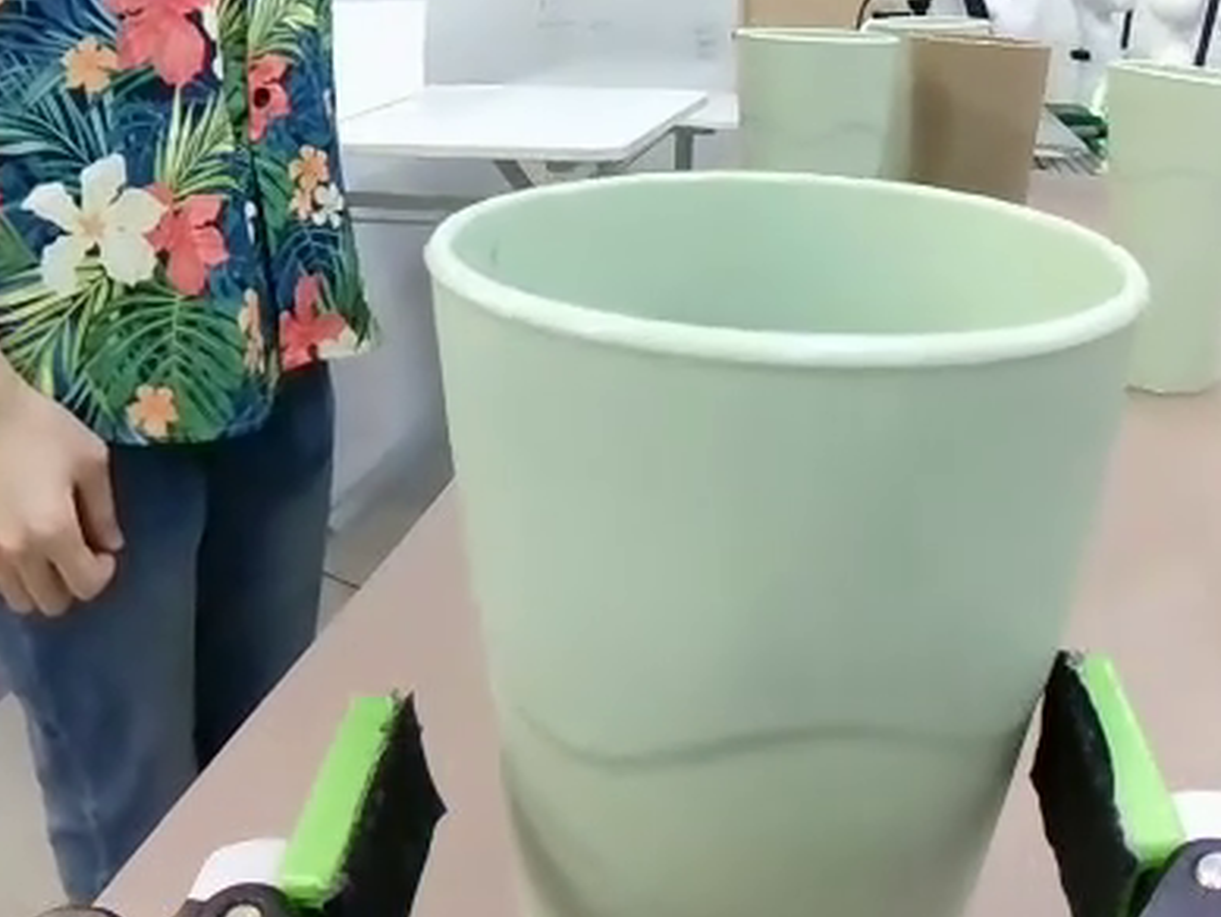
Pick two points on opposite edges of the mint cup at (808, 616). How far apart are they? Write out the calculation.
Physical size ≈ 6.4 cm
Edge pixels: (484, 647), (1072, 591)
Size in pixels = √((1072 - 484)² + (647 - 591)²) = 591 px
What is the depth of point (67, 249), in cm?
55.5
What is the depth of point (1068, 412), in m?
0.099
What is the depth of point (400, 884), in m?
0.115
